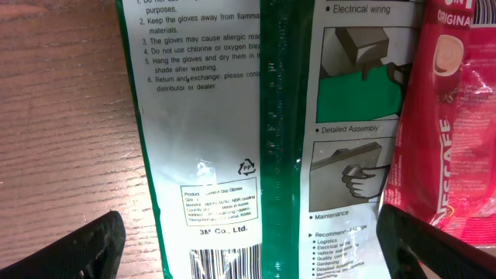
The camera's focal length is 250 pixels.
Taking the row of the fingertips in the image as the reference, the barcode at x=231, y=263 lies below it.
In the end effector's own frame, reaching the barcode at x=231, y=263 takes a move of 0.7 cm to the left, 4.1 cm down and 1.9 cm forward.
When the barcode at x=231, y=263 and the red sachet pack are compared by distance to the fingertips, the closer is the barcode.
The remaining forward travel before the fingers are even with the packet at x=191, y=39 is 2.7 cm.
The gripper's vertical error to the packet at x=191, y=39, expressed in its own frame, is 6.6 cm up.
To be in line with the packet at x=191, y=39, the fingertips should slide 2.0 cm to the left.
